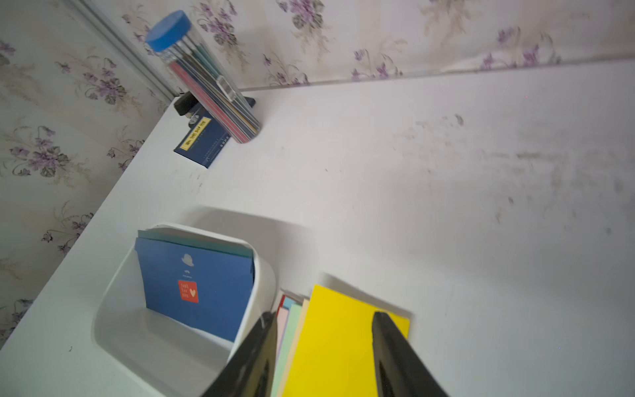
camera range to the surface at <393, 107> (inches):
15.3
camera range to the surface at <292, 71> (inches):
20.7
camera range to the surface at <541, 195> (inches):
10.1
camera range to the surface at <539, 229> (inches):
9.6
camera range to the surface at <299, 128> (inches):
17.3
